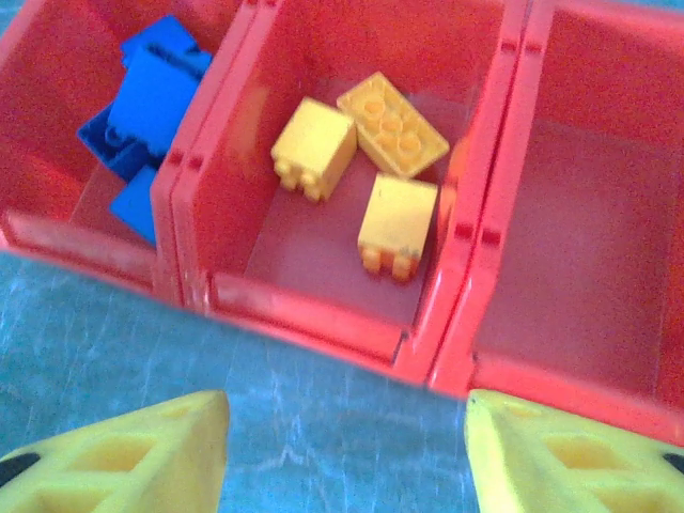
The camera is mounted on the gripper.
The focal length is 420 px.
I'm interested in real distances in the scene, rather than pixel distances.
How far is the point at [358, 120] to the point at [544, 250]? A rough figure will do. ~126 millimetres
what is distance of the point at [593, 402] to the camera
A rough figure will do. ~169 millimetres
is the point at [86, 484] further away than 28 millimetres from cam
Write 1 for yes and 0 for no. 1
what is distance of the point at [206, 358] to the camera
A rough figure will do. ~228 millimetres
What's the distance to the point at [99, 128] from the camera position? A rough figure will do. ~229 millimetres
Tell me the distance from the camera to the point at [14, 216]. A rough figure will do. ~213 millimetres
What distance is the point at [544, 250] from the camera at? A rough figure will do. ~227 millimetres
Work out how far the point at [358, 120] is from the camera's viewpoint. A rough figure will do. ~236 millimetres
